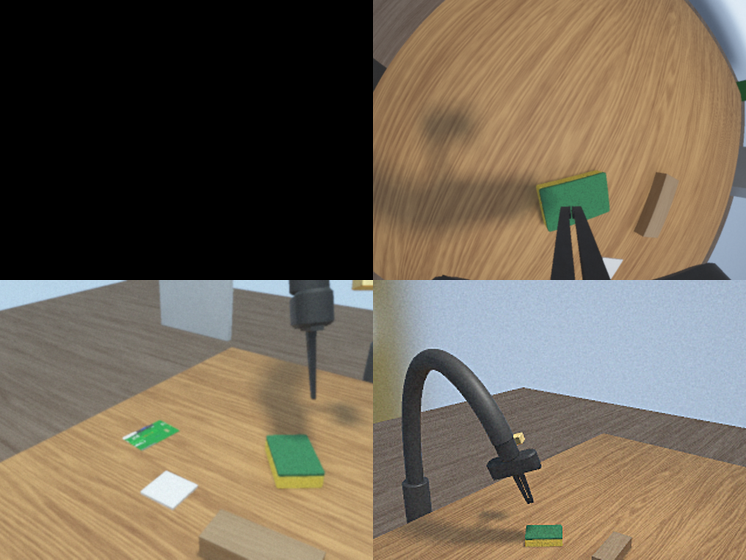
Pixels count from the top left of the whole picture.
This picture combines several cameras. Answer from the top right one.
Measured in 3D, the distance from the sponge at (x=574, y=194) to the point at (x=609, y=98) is 16.6 centimetres.
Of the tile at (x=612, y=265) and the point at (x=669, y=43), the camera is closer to the tile at (x=612, y=265).
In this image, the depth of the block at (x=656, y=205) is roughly 27.8 centimetres.
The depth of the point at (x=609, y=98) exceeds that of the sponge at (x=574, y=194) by 5.3 centimetres.
